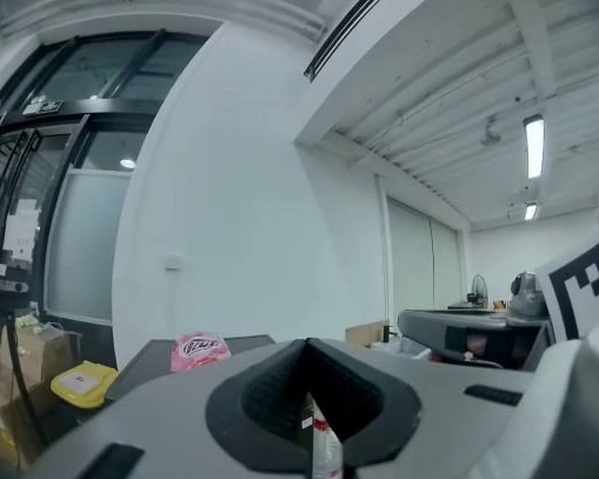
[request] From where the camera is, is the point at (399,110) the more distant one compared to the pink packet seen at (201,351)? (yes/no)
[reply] yes
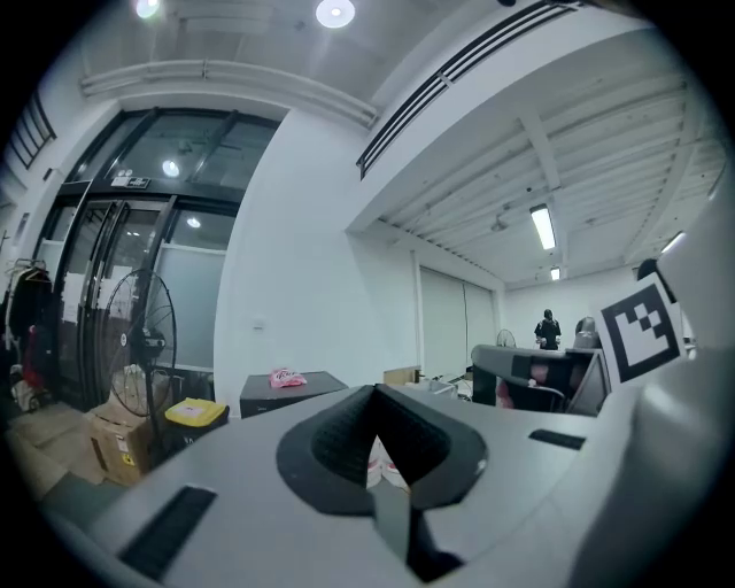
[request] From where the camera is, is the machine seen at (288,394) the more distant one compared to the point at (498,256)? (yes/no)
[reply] no
